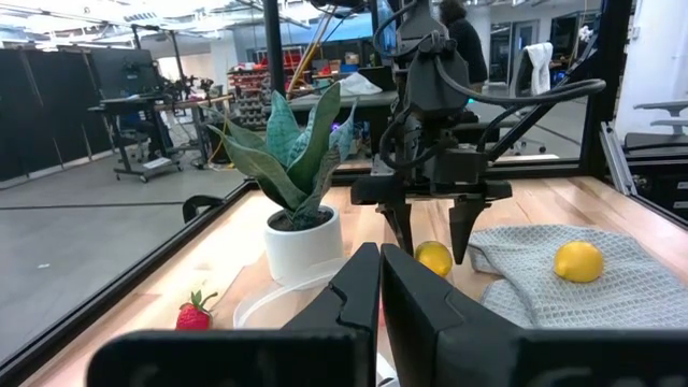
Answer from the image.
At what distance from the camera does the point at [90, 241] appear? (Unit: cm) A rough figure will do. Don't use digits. Two hundred forty-three centimetres
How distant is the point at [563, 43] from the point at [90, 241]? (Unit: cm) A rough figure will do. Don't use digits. Four hundred eighty-nine centimetres
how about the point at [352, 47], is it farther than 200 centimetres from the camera Yes
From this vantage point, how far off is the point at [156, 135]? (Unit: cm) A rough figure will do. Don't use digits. Three hundred eighty-one centimetres
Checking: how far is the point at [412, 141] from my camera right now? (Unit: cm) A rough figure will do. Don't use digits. Thirty-six centimetres
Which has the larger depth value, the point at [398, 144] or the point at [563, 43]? The point at [563, 43]
